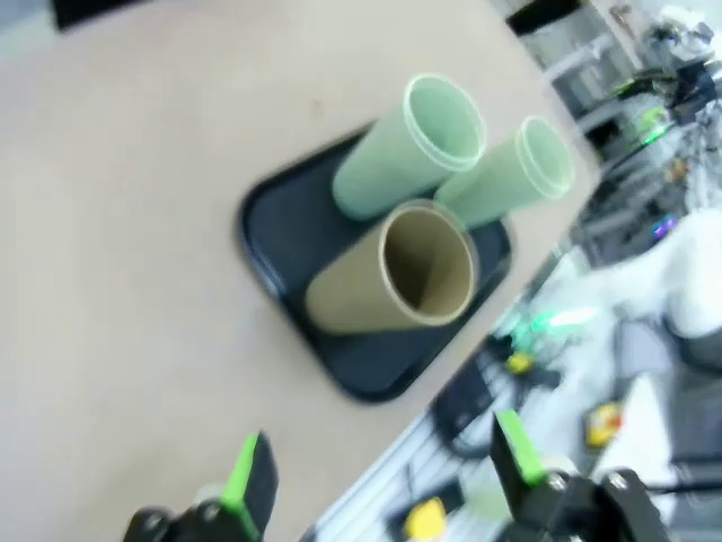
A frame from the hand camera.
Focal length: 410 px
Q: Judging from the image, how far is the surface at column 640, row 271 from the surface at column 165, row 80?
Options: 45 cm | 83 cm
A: 83 cm
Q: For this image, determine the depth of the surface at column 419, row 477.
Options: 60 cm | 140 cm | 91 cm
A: 60 cm
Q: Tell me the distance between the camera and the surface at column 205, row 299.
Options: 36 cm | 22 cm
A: 36 cm
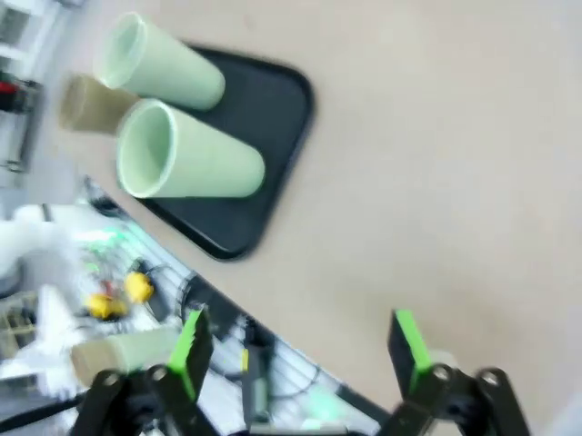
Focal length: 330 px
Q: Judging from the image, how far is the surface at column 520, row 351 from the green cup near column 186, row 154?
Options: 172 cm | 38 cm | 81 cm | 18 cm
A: 38 cm
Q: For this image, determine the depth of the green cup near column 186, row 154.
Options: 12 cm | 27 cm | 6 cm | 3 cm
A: 27 cm
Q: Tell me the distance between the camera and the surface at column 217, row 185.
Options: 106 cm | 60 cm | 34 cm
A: 34 cm
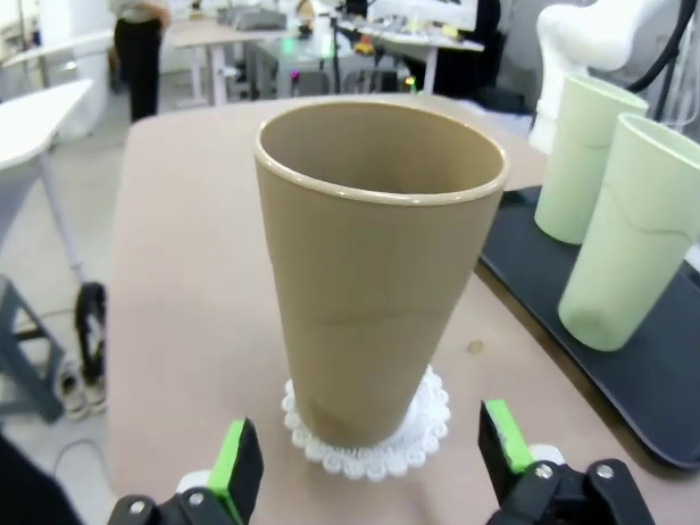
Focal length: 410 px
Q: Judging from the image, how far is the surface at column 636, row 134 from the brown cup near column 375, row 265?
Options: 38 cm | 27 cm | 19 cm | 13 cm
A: 19 cm
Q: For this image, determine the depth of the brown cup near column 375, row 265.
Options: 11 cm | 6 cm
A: 11 cm
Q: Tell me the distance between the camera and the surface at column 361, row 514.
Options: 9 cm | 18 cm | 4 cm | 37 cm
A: 18 cm
